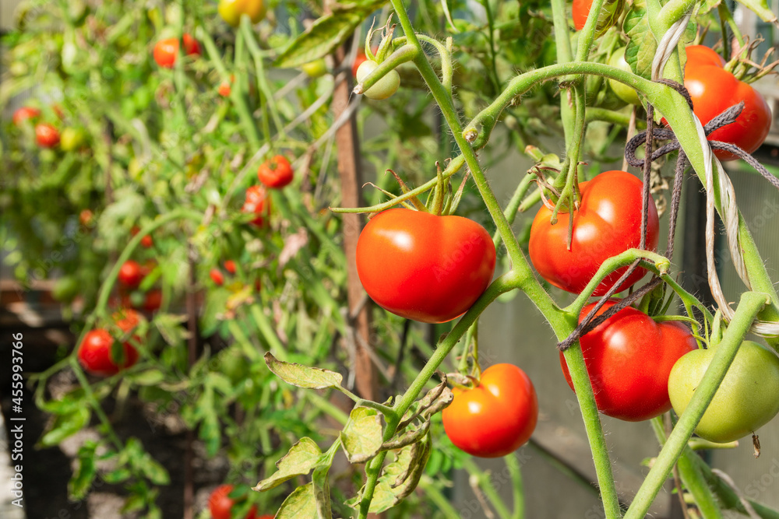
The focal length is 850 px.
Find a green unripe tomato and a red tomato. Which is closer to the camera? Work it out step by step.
Green unripe tomato: pixel (621, 86), depth ≈ 51.7 cm
Red tomato: pixel (424, 263), depth ≈ 42.9 cm
Compare the depths: 42.9 < 51.7
Answer: red tomato
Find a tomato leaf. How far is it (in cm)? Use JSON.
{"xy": [397, 477], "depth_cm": 45.3}
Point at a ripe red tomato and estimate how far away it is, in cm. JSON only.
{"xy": [632, 362], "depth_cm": 43.7}
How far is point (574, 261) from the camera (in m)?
0.454
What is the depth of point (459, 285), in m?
0.431
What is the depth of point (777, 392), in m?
0.400
